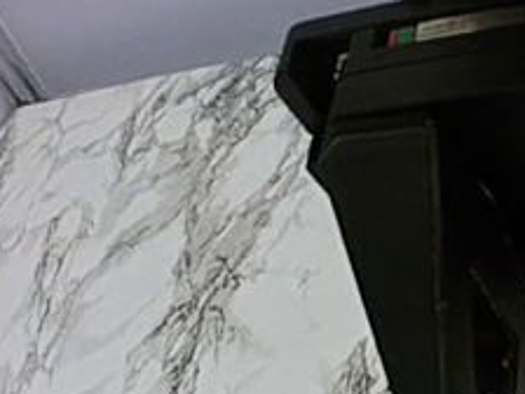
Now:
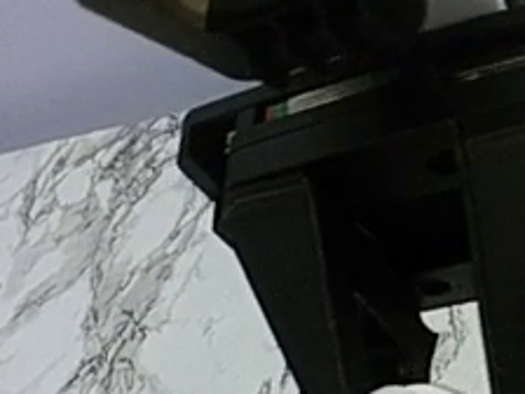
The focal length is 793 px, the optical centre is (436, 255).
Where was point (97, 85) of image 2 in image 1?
[201, 21]
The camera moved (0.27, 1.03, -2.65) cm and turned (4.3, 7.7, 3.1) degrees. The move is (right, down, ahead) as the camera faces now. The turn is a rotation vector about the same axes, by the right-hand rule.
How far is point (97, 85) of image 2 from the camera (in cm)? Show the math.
In image 1: (201, 21)
Lens distortion: too large to triangulate
Estimated depth ≈ 72.5 cm
